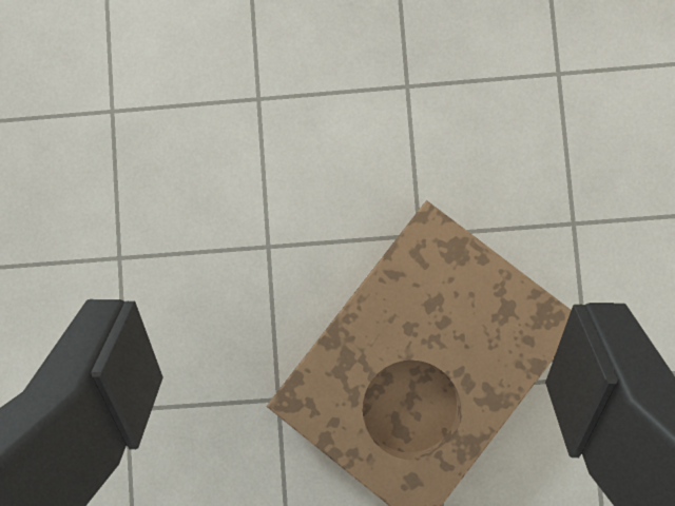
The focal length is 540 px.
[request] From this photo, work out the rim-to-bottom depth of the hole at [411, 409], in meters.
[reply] About 0.006 m.
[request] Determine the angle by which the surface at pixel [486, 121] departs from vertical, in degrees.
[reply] About 90°.
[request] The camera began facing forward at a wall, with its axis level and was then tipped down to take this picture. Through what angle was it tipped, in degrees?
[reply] About 86°.
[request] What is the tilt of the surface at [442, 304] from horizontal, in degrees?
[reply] About 0°.
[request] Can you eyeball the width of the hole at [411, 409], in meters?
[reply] About 0.024 m.
